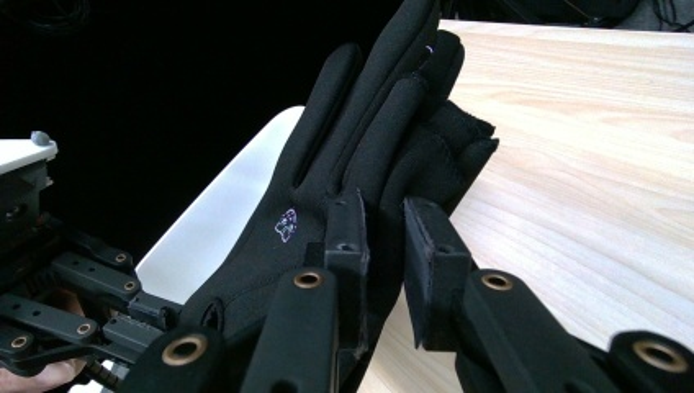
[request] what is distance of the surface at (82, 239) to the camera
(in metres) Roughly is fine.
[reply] roughly 0.20m
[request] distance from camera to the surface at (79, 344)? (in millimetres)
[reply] roughly 160mm
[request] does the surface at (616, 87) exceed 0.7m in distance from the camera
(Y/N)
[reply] N
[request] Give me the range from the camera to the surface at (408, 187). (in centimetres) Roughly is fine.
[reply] roughly 11cm
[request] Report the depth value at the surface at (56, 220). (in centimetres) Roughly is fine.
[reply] roughly 20cm
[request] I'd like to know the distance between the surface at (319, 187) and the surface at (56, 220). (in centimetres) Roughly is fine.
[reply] roughly 18cm
